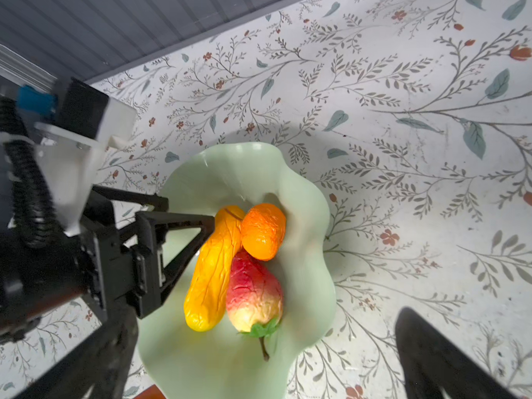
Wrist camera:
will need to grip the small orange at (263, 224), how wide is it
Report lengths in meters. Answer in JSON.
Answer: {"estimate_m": 0.042}
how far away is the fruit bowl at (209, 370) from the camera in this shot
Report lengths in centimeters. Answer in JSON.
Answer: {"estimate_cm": 23.7}
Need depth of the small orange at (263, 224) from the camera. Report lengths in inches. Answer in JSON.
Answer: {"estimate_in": 9.5}
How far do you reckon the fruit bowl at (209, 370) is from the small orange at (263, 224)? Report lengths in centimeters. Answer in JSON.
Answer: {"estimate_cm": 13.3}
